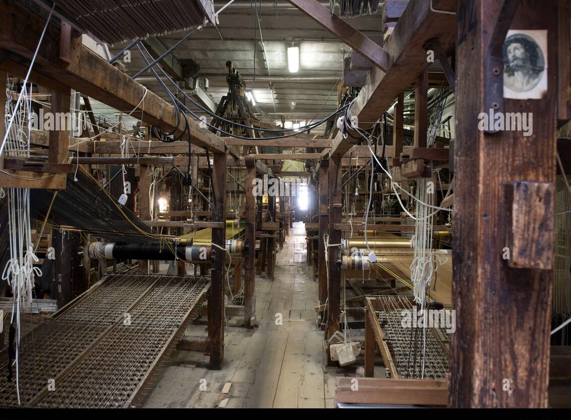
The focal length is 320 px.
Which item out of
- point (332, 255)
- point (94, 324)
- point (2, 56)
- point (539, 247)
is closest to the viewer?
point (539, 247)

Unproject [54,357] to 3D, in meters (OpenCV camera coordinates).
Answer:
(-2.13, 1.36, 2.87)

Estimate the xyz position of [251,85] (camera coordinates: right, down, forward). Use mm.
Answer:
(-849, -3091, 7867)

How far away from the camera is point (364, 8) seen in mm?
1624

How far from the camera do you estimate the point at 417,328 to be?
2.21m

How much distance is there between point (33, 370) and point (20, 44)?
2729 mm

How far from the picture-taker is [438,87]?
3698 mm

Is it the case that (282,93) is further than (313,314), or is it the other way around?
(282,93)

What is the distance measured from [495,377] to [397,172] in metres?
1.84

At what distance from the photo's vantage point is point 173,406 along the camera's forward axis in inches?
128

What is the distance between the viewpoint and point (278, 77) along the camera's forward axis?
724 centimetres

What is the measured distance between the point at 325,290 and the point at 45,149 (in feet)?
13.6

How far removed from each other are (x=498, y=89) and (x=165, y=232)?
260 inches

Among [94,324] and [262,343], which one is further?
[262,343]

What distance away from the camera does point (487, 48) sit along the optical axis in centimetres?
88

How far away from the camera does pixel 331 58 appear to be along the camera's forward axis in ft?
21.1

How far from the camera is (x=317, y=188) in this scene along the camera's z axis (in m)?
9.59

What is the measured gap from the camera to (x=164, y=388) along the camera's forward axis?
3.56 m

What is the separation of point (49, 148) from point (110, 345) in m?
2.29

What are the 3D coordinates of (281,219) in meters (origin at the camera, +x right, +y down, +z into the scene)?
(-0.17, 0.36, 11.78)

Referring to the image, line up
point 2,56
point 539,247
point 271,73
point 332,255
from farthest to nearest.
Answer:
point 271,73 > point 332,255 > point 2,56 > point 539,247

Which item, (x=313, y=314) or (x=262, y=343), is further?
(x=313, y=314)

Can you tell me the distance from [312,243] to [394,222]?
2390 millimetres
